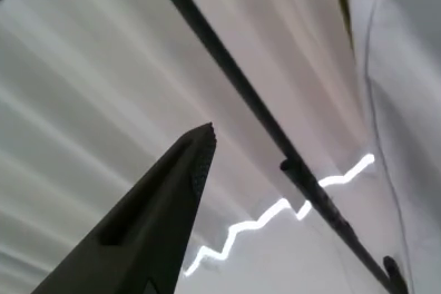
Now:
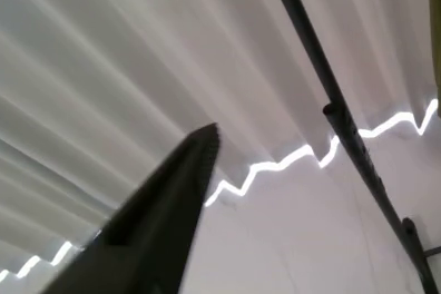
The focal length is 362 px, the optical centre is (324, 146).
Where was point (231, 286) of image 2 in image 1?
out of view
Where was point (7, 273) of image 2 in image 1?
out of view
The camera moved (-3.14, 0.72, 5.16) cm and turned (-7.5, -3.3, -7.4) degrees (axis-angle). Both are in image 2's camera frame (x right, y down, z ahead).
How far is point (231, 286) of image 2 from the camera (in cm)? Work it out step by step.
In image 1: out of view, so can't triangulate
Estimated depth ≈ 128.4 cm
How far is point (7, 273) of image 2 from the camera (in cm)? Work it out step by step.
In image 1: out of view, so can't triangulate
Estimated depth ≈ 172.7 cm
